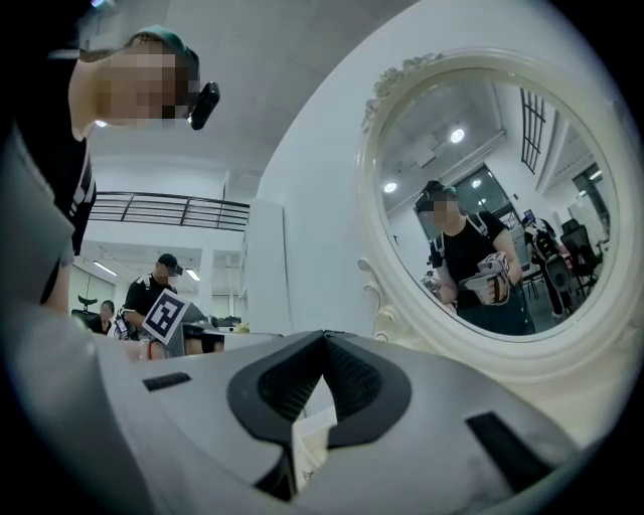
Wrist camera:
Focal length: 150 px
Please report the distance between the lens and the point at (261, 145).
3753 mm
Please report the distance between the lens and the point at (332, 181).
621 mm
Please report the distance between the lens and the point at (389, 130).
339 mm
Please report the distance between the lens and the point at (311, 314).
682 mm
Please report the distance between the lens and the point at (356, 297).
454 mm
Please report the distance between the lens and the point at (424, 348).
220 mm
